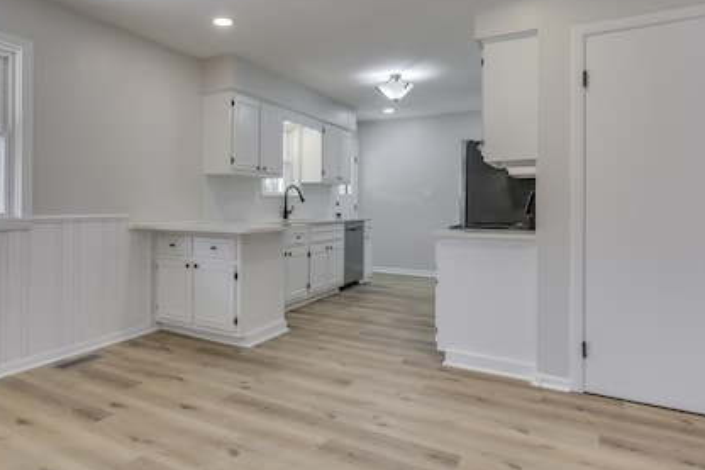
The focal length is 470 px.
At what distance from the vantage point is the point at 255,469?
1900mm

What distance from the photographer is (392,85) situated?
487cm

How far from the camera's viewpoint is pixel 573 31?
2858 mm

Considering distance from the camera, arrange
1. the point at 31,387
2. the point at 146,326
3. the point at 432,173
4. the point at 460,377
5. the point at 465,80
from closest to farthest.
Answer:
the point at 31,387 → the point at 460,377 → the point at 146,326 → the point at 465,80 → the point at 432,173

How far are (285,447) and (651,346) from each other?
2037 mm

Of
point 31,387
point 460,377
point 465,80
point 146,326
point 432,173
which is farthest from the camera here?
point 432,173

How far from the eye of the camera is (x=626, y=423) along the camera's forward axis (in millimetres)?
2603

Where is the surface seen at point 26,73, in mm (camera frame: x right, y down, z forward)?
(-2099, -1036, 2674)

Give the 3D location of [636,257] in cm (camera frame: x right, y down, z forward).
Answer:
(149, 11, 282)

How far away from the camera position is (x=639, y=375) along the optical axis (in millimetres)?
2861

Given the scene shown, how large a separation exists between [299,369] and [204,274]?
1071mm

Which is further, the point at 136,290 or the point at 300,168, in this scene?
the point at 300,168

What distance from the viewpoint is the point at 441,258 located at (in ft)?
10.9

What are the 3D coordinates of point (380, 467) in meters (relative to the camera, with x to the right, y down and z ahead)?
(0.10, 0.95, 2.00)

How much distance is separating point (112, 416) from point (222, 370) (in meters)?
0.83

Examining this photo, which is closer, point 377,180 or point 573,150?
point 573,150

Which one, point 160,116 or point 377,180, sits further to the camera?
point 377,180

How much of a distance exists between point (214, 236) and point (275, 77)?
2.19 metres

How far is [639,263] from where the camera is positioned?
9.23 ft

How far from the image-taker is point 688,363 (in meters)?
2.77

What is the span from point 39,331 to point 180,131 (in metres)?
2.05

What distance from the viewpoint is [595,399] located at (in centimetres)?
289

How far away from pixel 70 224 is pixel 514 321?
9.91 ft
